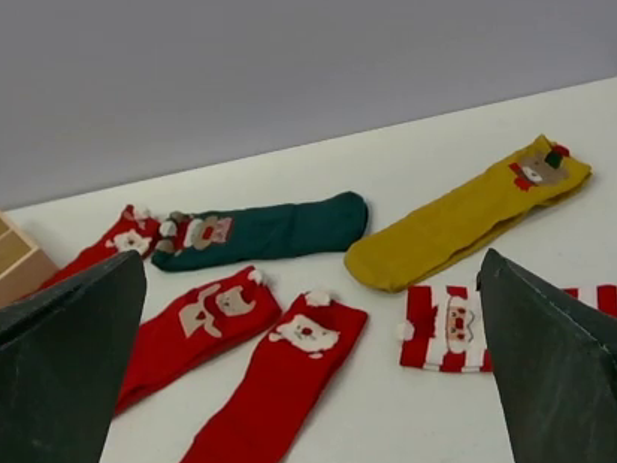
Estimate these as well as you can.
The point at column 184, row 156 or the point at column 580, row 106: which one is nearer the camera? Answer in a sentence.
The point at column 580, row 106 is nearer.
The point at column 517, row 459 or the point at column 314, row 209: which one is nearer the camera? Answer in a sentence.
The point at column 517, row 459 is nearer.
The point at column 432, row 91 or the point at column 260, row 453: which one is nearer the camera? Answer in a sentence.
The point at column 260, row 453 is nearer.
